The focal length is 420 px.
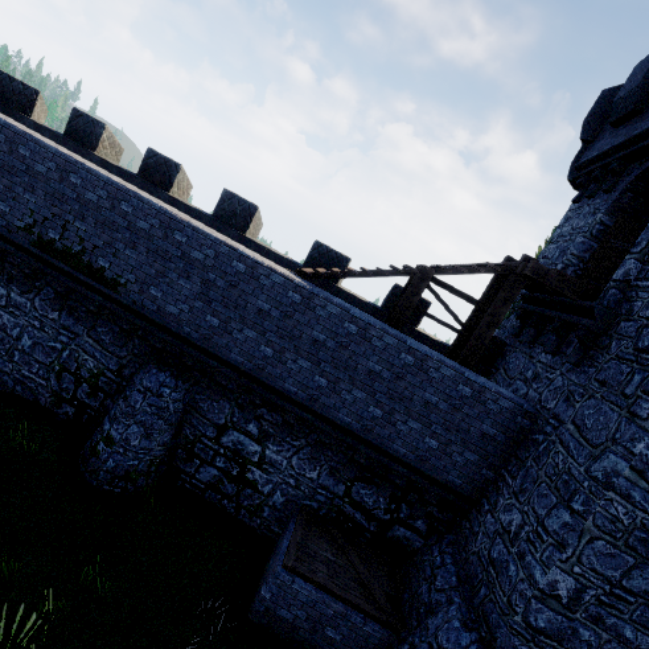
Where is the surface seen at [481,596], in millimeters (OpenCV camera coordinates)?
(3053, 5302, 8195)

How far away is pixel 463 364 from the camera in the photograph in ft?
35.2

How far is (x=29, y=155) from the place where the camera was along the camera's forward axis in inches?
408

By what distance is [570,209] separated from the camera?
14.8 m

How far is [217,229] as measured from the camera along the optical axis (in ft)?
46.3

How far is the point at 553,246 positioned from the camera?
47.6ft

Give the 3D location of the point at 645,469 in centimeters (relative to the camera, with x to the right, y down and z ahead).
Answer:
(499, 227, 662)

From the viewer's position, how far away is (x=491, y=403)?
9805mm

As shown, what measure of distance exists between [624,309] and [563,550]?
194 inches

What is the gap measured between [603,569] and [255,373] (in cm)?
764

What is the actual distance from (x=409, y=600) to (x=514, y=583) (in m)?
2.92

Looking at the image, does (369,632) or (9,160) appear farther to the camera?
(9,160)

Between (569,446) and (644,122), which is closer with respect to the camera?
(569,446)

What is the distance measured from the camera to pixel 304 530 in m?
10.4

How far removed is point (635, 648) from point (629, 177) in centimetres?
1085

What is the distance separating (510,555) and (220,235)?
9.33 meters

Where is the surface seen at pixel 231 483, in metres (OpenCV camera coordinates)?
(-2.53, 4.32, 11.41)

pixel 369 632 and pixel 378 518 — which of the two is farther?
pixel 378 518

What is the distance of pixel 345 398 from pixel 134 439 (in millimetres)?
5313

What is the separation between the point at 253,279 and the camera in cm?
1010

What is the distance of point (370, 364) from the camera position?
1002 centimetres

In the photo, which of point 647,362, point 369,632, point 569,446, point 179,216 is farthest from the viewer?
point 179,216

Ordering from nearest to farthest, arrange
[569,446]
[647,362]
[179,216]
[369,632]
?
[647,362]
[569,446]
[369,632]
[179,216]
